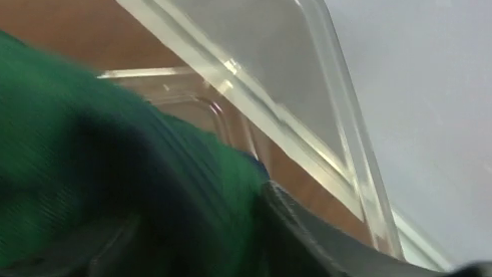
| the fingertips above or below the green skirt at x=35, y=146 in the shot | below |
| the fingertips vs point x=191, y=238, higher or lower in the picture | higher |
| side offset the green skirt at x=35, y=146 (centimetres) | left by 5 |
